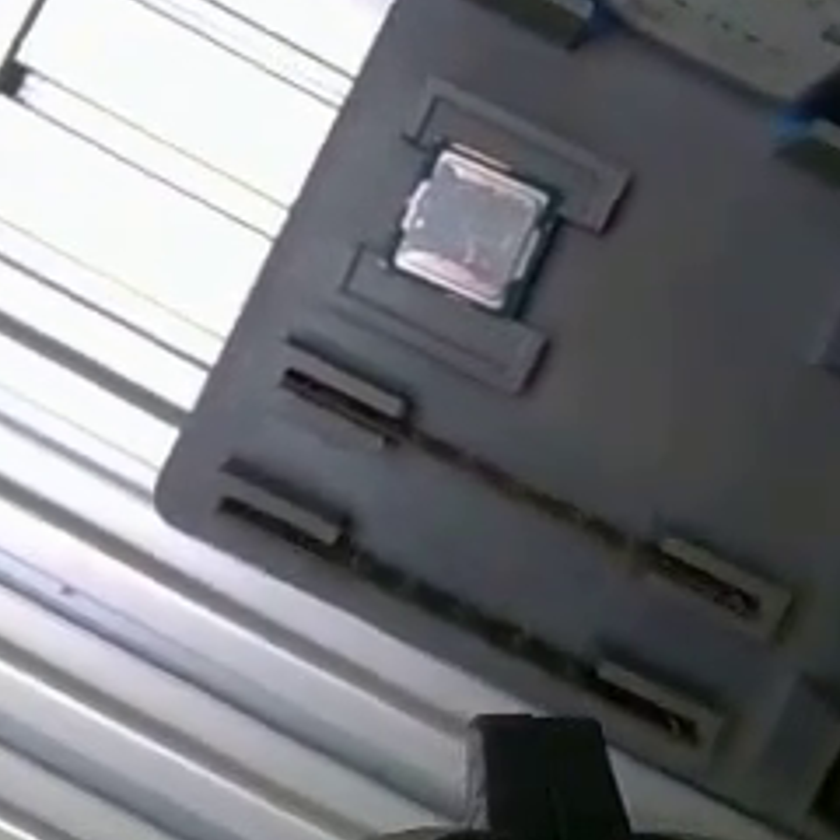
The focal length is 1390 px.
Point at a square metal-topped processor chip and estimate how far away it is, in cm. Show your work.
Position in the image: (477, 218)
Opposite edges: (411, 201), (533, 255)
Size in the image = sqrt((533 - 411)^2 + (255 - 201)^2) = 133 px
Actual size: about 3.4 cm
Distance from the camera = focal length * actual size / size in the image = 1390 * 3.4 / 133 = 35.5 cm
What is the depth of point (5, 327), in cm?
37.5
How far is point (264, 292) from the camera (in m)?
0.366
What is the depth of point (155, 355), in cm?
37.4
